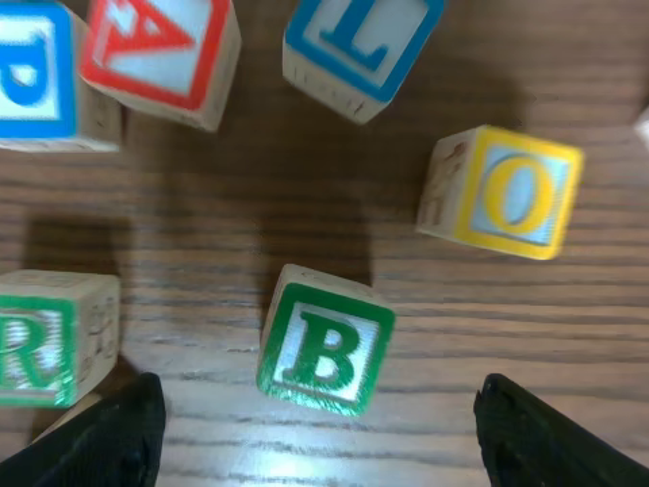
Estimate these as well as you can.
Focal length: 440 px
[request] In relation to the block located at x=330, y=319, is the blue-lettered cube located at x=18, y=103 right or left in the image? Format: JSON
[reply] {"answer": "left"}
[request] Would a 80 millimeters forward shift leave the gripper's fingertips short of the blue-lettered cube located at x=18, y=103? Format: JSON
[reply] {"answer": false}
